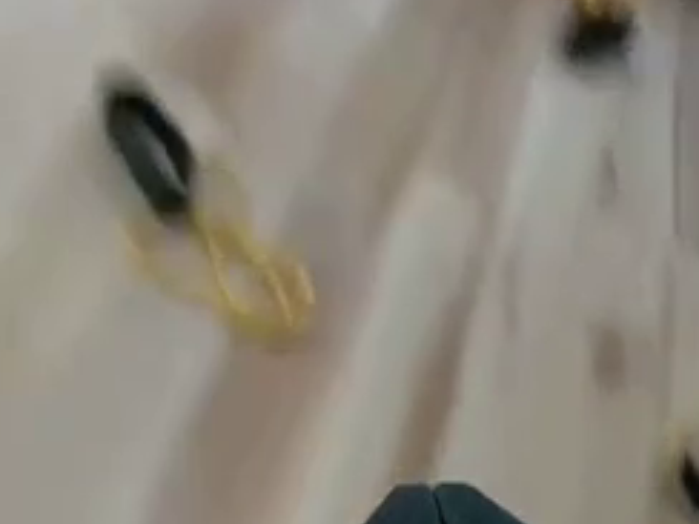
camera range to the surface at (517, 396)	36.2 centimetres
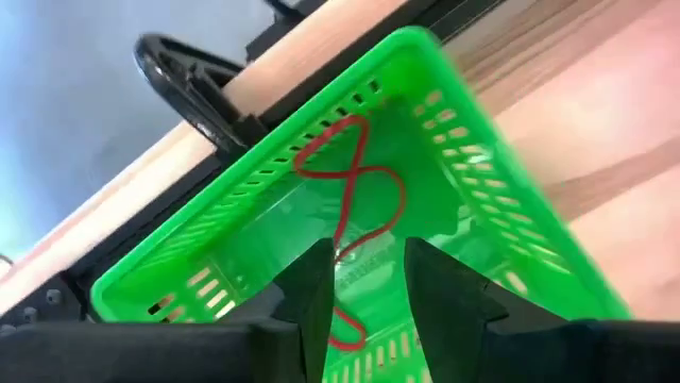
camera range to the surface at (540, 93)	14.2 centimetres
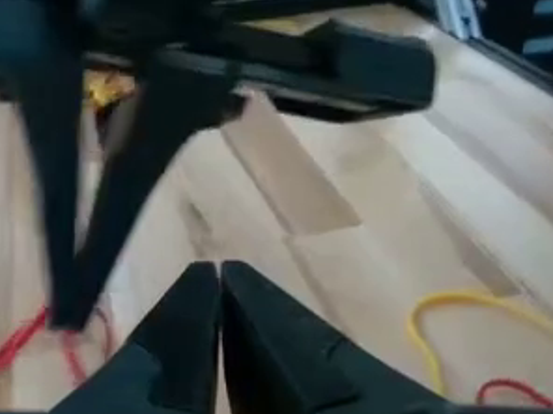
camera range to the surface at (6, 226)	30.6 centimetres
